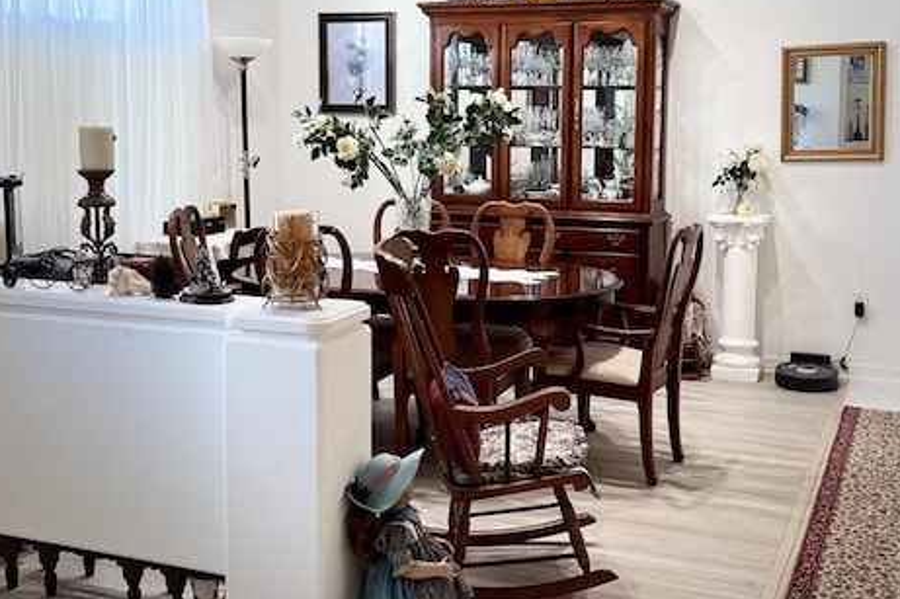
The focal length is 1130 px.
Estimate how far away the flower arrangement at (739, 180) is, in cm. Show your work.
Opposite edges: (746, 146), (745, 215)
Real size ≈ 35.4 cm
Apparent size = √((746 − 745)² + (215 − 146)²) = 69 px
Distance = focal length × real size / apparent size = 1130 × 35.4 / 69 = 579.7 cm
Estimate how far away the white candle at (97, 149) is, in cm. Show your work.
Opposite edges: (97, 125), (97, 172)
Real size ≈ 12.9 cm
Apparent size = 172 − 125 = 47 px
Distance = focal length × real size / apparent size = 1130 × 12.9 / 47 = 310.1 cm
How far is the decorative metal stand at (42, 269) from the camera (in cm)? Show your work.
Opposite edges: (2, 268), (94, 270)
Real size ≈ 25.3 cm
Apparent size = √((94 − 2)² + (270 − 268)²) = 92 px
Distance = focal length × real size / apparent size = 1130 × 25.3 / 92 = 310.8 cm
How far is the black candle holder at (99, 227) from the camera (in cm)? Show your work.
Opposite edges: (96, 170), (98, 283)
Real size ≈ 31.4 cm
Apparent size = √((98 − 96)² + (283 − 170)²) = 113 px
Distance = focal length × real size / apparent size = 1130 × 31.4 / 113 = 314.0 cm
